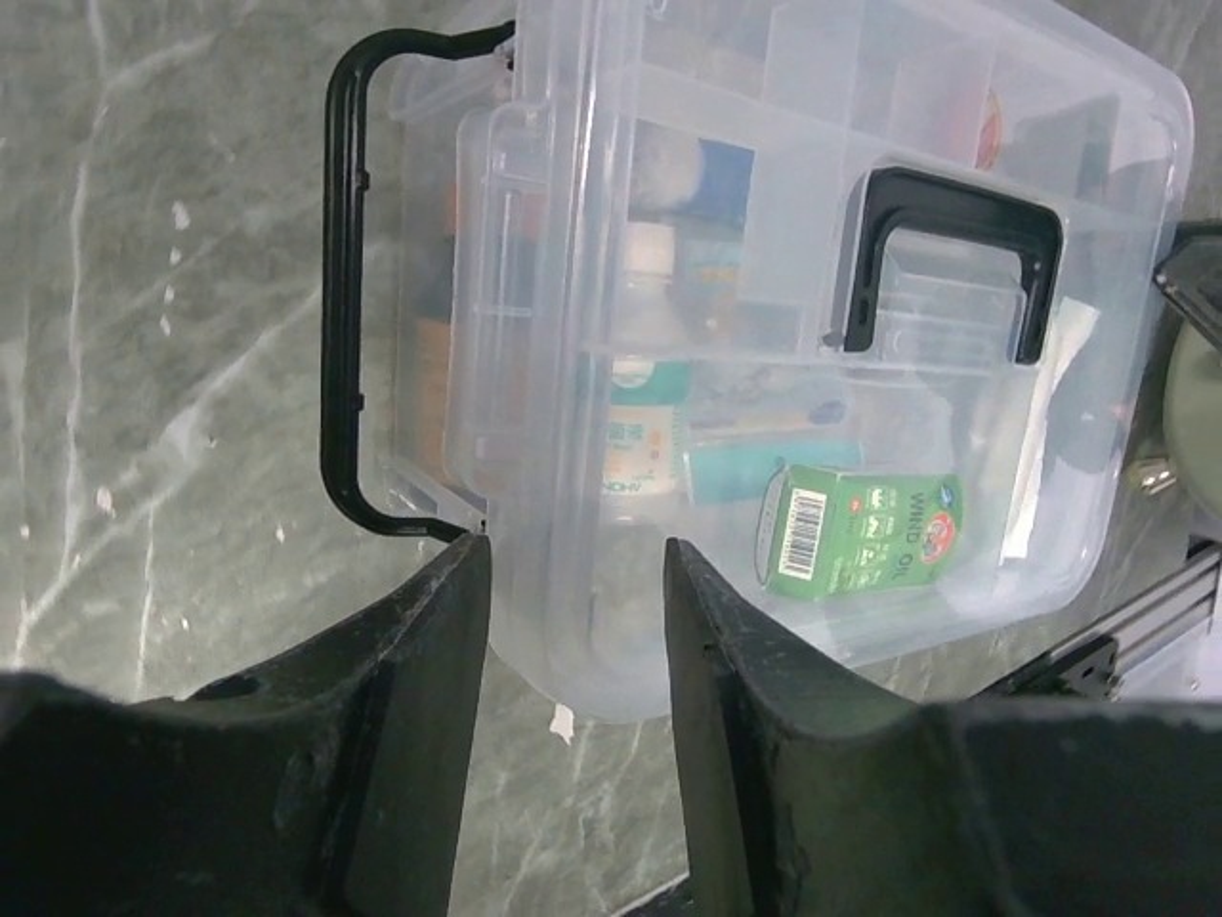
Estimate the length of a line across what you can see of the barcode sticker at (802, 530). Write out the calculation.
True size ≈ 2.2 cm
Edge pixels: (794, 577), (810, 491)
Apparent size = sqrt((810 - 794)^2 + (577 - 491)^2) = 87 px
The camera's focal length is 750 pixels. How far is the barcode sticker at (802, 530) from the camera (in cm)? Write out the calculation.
Depth = focal length * true size / apparent size = 750 * 2.2 / 87 = 19.0 cm
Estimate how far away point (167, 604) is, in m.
0.23
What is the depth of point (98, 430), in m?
0.21
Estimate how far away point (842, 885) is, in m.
0.05
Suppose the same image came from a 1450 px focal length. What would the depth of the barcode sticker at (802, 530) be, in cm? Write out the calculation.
Depth = focal length * true size / apparent size = 1450 * 2.2 / 87 = 36.7 cm
